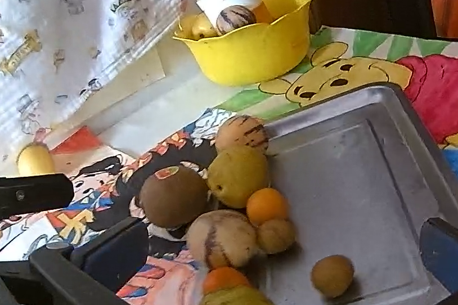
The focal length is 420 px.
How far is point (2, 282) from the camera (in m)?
0.065
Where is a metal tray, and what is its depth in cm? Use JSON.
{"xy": [358, 167], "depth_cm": 36.8}
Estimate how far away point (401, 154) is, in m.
0.359
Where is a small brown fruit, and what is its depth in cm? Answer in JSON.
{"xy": [330, 274], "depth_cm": 25.5}
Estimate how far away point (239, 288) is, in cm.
22.8
